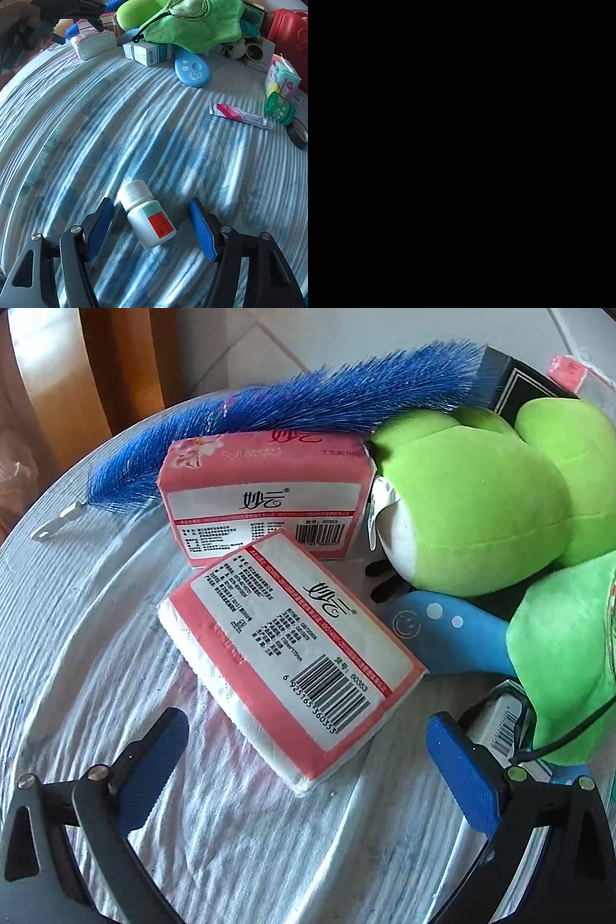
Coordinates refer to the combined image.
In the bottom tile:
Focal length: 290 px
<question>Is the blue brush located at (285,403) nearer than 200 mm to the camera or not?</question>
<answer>Yes</answer>
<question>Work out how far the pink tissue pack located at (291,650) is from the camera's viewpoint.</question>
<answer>126 mm</answer>
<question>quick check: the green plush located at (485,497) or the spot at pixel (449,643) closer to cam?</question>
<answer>The green plush located at (485,497)</answer>
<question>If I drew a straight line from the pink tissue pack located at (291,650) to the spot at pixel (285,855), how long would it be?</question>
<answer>123 mm</answer>
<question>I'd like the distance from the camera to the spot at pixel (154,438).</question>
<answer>154 mm</answer>
